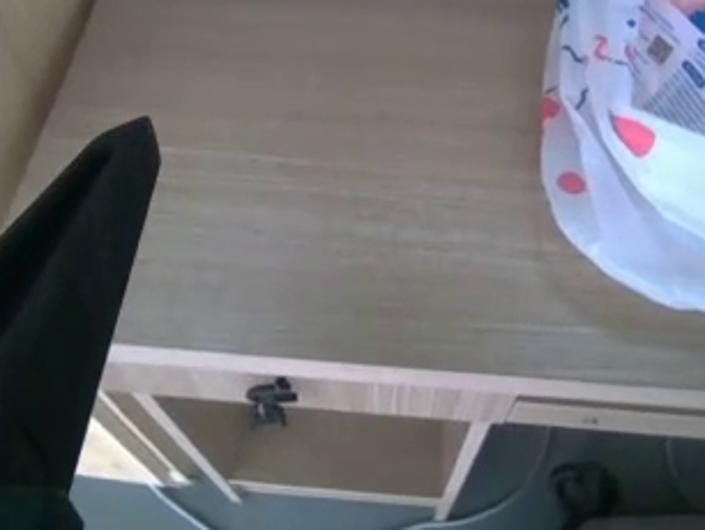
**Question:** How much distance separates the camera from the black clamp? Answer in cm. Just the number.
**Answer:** 46.4

